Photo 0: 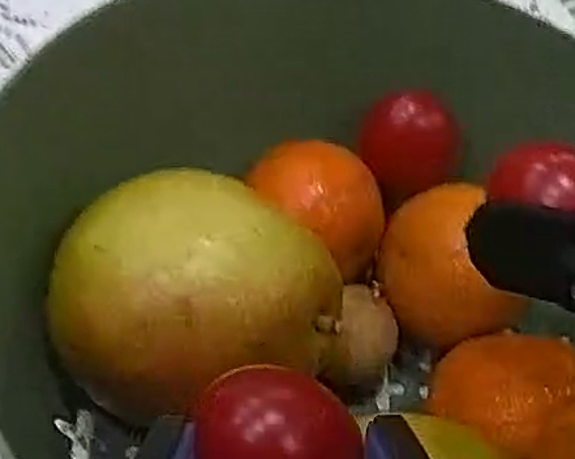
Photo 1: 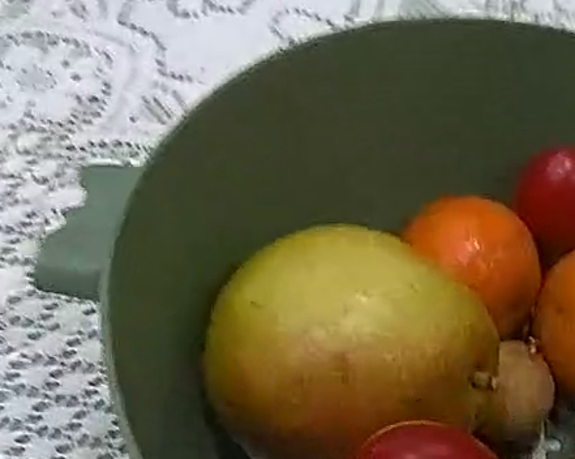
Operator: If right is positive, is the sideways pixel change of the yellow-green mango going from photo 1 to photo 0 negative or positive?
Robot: Negative.
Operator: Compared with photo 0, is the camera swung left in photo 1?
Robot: Yes.
